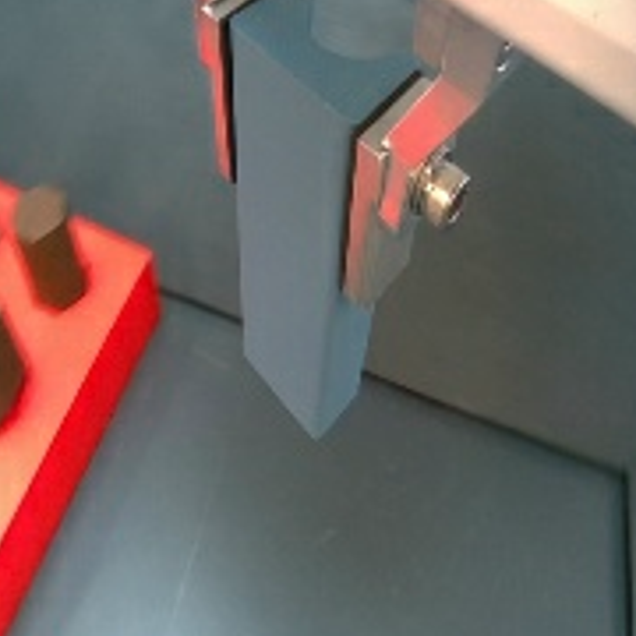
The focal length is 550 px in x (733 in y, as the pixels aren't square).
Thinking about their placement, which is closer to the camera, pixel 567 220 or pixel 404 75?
pixel 404 75

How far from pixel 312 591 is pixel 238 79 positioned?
0.829 ft

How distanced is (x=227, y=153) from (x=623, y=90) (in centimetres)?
9.8

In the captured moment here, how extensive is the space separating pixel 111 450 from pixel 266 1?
281mm

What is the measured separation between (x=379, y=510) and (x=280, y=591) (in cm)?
7.3

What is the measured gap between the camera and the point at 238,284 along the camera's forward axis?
0.392 meters

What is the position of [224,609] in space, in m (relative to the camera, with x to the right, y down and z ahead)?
(-0.054, 0.125, 0.312)

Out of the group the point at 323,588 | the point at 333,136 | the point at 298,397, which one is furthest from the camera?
the point at 323,588

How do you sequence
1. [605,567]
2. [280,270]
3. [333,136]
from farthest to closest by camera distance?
[605,567], [280,270], [333,136]

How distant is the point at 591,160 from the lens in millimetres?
344

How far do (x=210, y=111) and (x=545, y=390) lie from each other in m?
0.265

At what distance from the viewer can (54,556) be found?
0.315 metres

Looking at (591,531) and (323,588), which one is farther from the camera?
(591,531)

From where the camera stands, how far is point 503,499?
1.177ft

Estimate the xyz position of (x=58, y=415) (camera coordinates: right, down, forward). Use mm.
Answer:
(-147, 41, 302)

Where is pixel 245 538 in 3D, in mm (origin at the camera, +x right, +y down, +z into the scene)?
(-44, 100, 332)

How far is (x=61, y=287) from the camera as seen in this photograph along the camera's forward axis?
324 mm

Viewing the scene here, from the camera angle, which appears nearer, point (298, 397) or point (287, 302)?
point (287, 302)

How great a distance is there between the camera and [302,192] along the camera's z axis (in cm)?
13.2

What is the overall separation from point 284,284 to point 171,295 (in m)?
0.270

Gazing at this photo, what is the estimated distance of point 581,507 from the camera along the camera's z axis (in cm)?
36.2

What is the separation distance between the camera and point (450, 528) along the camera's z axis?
34.7 centimetres

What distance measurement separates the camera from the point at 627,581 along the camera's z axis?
34.2cm
